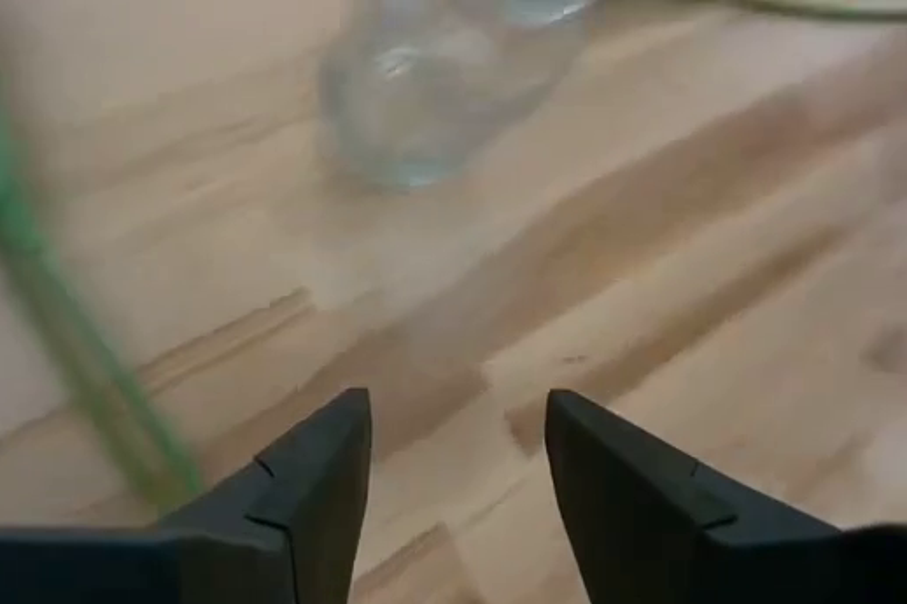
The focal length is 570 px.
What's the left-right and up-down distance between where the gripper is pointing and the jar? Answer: 0.1cm to the left and 6.9cm up
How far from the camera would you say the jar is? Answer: 23.3cm
